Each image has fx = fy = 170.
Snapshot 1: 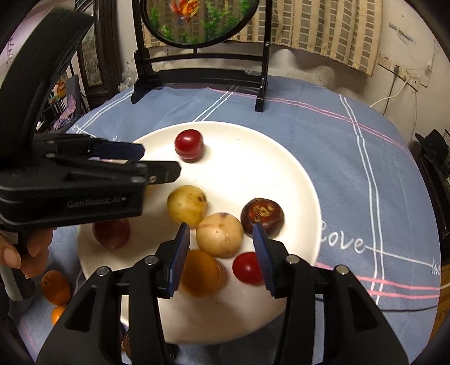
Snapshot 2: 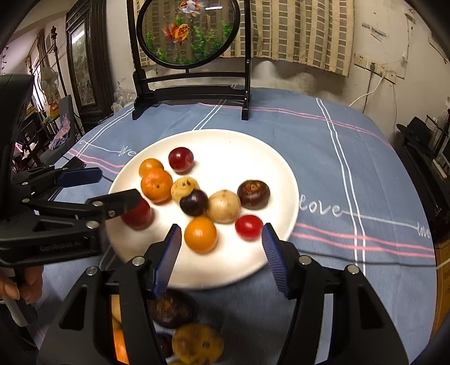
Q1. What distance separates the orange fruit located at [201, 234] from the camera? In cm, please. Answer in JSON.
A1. {"result_cm": 16.3}

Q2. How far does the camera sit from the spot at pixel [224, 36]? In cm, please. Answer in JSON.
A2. {"result_cm": 32.0}

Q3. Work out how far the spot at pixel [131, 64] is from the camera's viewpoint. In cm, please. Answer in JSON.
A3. {"result_cm": 104.9}

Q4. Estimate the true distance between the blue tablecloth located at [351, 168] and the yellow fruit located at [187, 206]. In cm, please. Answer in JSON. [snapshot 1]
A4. {"result_cm": 23.9}

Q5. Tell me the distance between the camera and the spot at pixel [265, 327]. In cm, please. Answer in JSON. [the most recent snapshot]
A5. {"result_cm": 11.9}

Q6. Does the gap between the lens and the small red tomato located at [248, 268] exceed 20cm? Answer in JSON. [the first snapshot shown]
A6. {"result": false}

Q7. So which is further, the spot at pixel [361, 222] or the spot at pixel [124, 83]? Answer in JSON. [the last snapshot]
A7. {"result": "spot at pixel [124, 83]"}

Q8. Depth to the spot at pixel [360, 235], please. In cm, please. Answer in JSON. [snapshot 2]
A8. {"result_cm": 16.7}

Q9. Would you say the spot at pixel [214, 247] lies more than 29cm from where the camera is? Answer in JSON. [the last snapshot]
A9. {"result": false}

